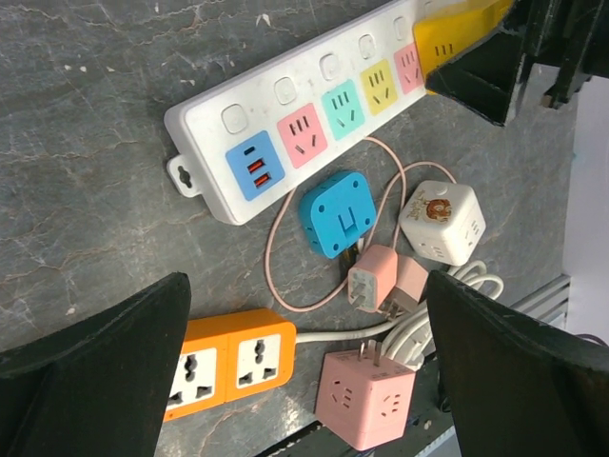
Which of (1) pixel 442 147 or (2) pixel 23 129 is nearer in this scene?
(2) pixel 23 129

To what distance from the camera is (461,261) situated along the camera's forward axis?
382 millimetres

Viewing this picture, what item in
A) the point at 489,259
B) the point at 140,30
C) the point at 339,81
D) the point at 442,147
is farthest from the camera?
the point at 489,259

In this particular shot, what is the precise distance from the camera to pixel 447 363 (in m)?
0.125

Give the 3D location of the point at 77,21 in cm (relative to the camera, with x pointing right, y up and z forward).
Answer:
(-11.8, 10.7, 21.4)

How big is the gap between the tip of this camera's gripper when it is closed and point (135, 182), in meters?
0.145

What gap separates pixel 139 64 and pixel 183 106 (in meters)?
0.040

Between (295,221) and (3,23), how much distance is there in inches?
8.13

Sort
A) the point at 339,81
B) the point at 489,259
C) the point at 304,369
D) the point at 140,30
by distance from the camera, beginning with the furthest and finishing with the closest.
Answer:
the point at 489,259 → the point at 304,369 → the point at 339,81 → the point at 140,30

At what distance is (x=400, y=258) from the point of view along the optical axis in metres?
0.386

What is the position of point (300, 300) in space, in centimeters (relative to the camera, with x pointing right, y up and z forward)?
(-0.4, -5.9, 33.7)

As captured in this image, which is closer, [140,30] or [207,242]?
[140,30]

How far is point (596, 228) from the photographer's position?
68.7cm

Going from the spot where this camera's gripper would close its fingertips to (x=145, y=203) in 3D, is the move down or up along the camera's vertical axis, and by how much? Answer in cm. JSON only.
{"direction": "up", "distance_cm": 3.4}

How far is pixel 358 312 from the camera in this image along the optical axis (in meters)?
0.384

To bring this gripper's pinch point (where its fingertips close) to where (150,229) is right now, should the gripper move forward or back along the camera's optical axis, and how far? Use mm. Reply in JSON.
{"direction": "forward", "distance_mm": 104}

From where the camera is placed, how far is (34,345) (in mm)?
87

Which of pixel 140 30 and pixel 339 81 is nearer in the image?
pixel 140 30

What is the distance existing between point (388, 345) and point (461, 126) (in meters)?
0.246

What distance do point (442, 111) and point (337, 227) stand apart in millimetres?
188

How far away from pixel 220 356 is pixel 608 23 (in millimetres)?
312

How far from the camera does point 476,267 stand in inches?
18.22

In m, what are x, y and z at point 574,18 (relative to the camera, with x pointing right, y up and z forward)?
(0.164, 0.128, 0.245)

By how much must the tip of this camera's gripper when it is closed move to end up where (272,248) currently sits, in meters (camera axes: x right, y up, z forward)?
(-0.025, 0.004, 0.163)

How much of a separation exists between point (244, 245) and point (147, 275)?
7.0 centimetres

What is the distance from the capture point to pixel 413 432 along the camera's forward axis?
0.468 m

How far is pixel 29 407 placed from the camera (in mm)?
65
